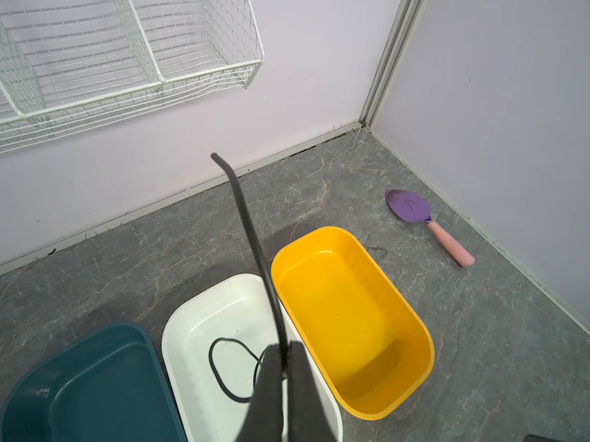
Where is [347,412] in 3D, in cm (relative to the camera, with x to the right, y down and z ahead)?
(7.3, 25.4, 36.4)

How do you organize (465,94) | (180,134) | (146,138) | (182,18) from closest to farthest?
(182,18) → (146,138) → (180,134) → (465,94)

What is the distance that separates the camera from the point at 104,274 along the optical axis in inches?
16.48

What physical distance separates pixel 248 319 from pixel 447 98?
0.591 metres

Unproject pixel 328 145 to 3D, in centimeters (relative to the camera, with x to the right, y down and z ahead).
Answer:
(8.6, -18.5, 66.0)

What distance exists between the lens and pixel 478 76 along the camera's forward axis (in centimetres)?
50.7

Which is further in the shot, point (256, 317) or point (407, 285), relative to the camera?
point (407, 285)

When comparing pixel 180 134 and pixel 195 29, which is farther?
pixel 180 134

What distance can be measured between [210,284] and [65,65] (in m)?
0.347

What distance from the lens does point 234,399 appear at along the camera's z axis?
13.74 inches

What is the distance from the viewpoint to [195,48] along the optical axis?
0.368 metres

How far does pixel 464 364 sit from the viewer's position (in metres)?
0.420

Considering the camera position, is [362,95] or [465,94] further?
[362,95]

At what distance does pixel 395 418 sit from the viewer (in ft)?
1.210

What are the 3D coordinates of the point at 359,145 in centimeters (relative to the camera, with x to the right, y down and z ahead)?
(16.9, -18.7, 67.4)

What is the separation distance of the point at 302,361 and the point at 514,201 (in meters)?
0.621

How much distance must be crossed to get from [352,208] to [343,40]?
334 millimetres

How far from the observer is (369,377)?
38.8 cm

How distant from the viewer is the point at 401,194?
577 millimetres

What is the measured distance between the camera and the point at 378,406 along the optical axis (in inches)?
13.21

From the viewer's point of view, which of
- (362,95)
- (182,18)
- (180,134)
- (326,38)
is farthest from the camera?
(362,95)

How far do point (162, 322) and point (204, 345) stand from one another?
0.262 feet

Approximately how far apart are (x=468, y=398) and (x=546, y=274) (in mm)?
293
